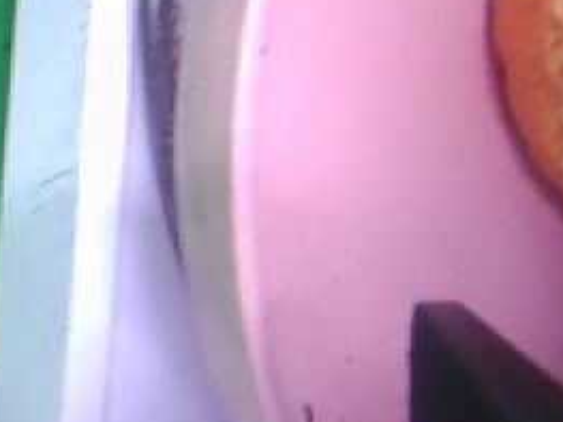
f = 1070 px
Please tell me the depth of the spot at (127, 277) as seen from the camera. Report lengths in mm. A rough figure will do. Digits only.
182

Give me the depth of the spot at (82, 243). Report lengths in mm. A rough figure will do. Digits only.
175

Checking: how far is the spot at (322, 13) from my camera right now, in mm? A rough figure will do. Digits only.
193

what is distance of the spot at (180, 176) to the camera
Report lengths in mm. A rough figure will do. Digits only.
162

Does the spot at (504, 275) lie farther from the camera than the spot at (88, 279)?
Yep

